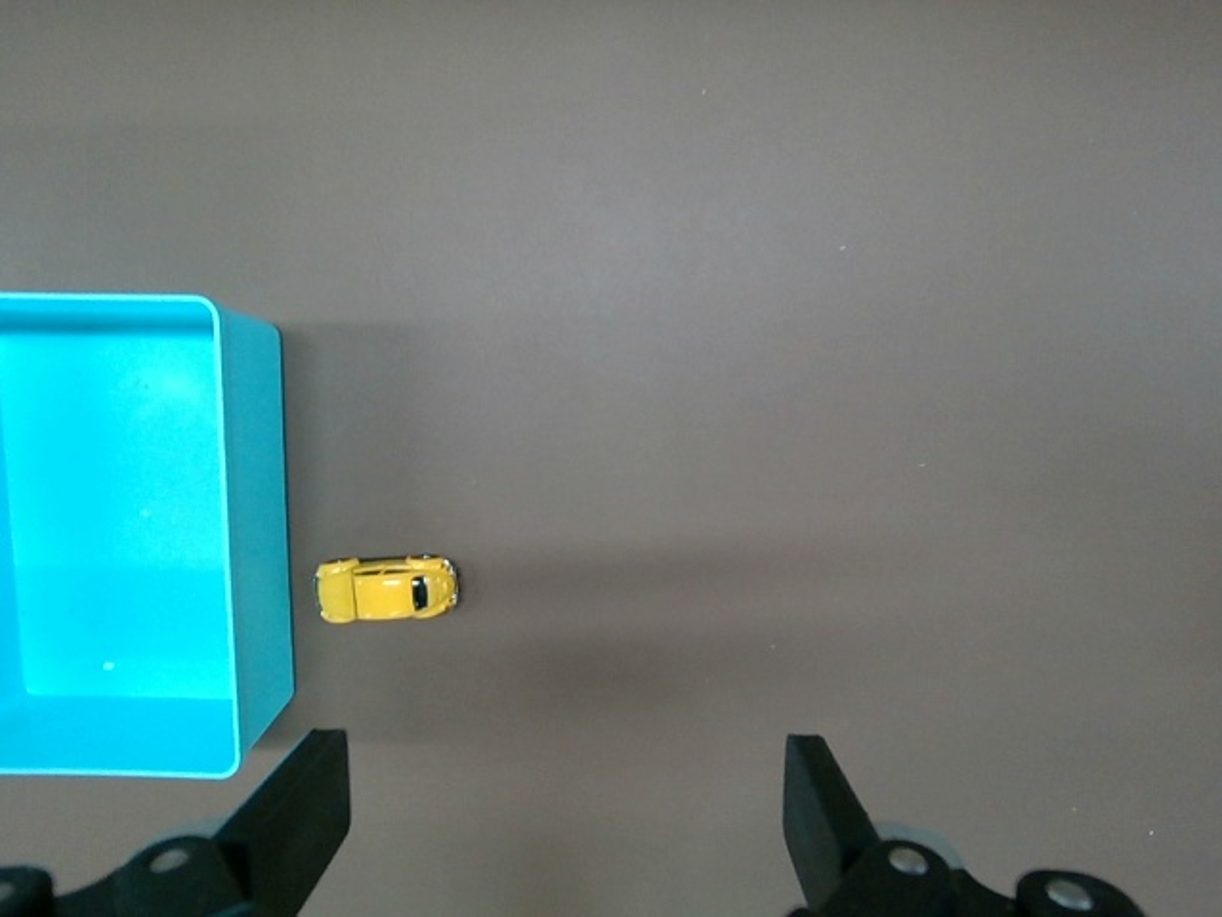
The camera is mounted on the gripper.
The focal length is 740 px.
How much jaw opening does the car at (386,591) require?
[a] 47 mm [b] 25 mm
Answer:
a
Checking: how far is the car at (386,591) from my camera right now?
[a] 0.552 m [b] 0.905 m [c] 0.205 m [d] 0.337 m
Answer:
a
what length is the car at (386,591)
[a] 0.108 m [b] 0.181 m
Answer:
a
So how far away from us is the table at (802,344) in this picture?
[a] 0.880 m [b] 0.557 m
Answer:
b
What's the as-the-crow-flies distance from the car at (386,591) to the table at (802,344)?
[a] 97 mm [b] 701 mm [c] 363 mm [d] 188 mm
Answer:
c
